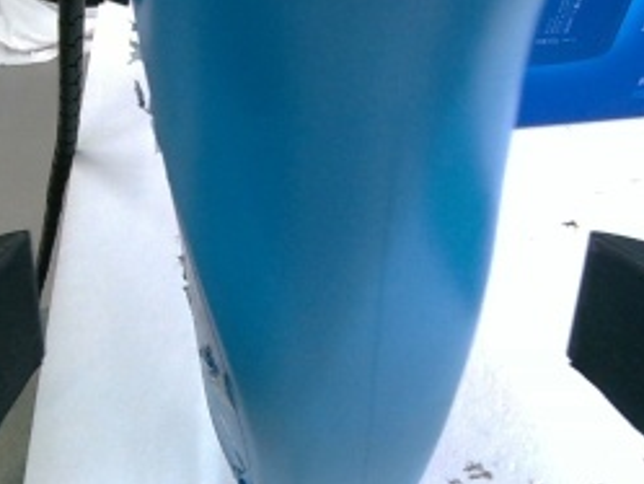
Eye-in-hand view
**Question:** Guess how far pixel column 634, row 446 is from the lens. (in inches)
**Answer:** 8.7 in.

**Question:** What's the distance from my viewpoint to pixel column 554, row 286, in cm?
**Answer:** 27.0 cm.

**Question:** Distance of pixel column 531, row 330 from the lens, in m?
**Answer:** 0.253 m.

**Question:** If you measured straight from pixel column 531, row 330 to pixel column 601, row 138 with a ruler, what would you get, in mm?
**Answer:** 156 mm.

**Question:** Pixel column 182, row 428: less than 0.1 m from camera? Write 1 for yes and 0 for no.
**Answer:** 0

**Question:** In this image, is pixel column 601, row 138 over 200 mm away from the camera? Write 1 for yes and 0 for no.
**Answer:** 1

